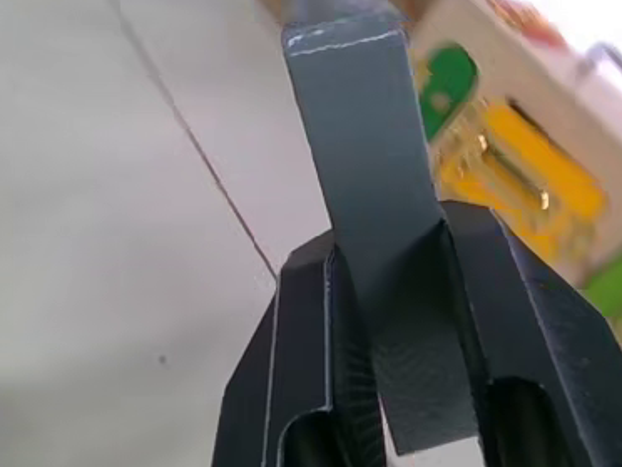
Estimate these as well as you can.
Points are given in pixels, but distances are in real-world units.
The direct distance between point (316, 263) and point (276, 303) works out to 0.3 inches.
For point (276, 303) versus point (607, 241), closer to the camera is point (276, 303).
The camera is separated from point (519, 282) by 2.8 inches.
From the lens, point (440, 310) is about 3.5 inches away.
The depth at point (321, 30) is 3.2 inches.
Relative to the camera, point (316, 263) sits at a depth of 3.5 inches.
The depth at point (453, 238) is 3.2 inches.
